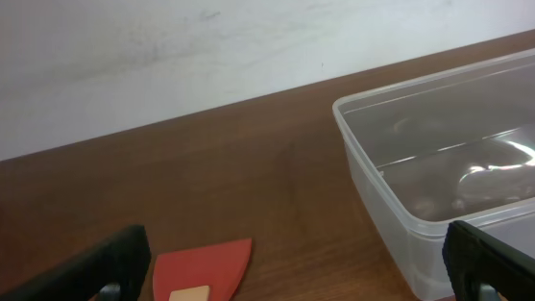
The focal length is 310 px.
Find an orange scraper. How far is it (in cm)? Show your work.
Position in the image: (198, 273)
Opposite edges: (153, 284), (245, 268)
Span in the image = sqrt((245 - 153)^2 + (284 - 268)^2) = 93 px
True span: about 8.4 cm
Distance = focal length * true span / span in the image = 310 * 8.4 / 93 = 28.0 cm
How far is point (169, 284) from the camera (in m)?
0.277
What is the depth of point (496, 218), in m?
0.180
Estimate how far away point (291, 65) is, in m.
0.610
